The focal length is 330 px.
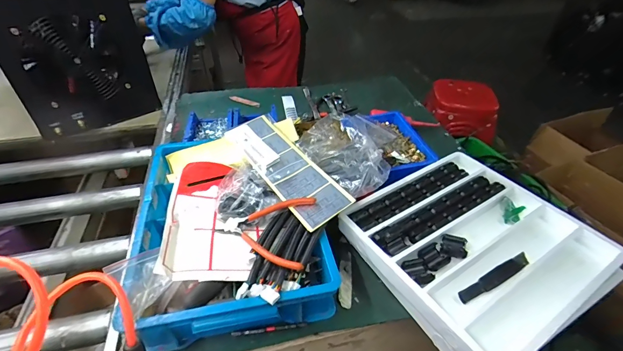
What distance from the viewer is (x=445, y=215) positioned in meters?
0.521

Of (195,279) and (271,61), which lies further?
(271,61)

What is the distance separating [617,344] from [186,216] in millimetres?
1640

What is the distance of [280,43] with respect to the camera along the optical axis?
1306 mm

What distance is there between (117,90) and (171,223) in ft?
1.855

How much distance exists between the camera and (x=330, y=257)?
445mm

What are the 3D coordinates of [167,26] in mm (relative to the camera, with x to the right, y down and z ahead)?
(-484, -502, 1095)

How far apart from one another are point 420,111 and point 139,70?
30.23 inches

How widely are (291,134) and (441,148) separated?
40.0 centimetres

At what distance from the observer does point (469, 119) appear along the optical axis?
153.6 cm

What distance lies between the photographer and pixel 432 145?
81.6cm

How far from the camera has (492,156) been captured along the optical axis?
1441 mm

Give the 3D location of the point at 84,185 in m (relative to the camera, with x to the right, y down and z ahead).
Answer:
(-0.772, 0.034, 1.106)

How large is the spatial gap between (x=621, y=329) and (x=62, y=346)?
1.806m

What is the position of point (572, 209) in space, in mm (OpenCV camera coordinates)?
(950, 122, 1185)

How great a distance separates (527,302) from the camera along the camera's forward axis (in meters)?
0.562

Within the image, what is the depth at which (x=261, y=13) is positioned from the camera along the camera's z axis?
4.062 feet

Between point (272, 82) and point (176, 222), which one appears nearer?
point (176, 222)

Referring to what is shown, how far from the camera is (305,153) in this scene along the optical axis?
573mm

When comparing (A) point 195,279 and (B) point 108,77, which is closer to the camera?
(A) point 195,279

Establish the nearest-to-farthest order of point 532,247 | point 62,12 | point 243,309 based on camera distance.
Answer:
point 243,309, point 532,247, point 62,12

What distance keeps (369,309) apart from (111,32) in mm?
851

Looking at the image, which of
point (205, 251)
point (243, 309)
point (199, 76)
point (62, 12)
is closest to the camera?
point (243, 309)
